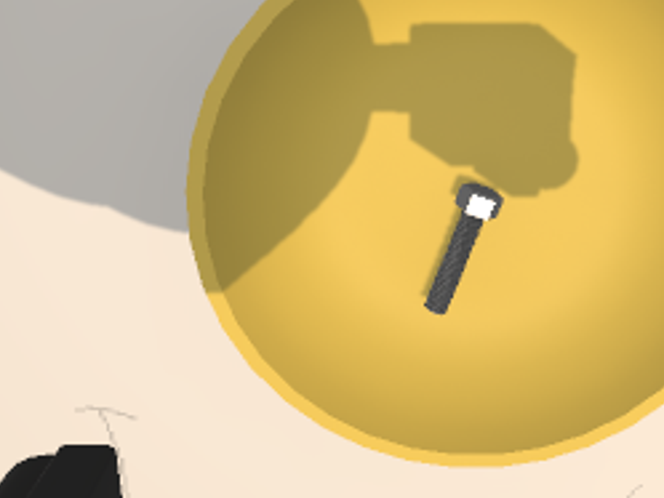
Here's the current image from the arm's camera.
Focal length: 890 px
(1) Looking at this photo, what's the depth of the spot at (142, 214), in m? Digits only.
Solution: 0.189
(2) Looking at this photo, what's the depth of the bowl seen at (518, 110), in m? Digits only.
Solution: 0.169
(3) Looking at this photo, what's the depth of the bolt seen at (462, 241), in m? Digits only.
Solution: 0.174
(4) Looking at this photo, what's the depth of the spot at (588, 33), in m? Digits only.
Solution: 0.159
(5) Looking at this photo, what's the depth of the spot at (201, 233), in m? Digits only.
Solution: 0.165
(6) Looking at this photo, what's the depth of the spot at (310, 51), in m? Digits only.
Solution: 0.162
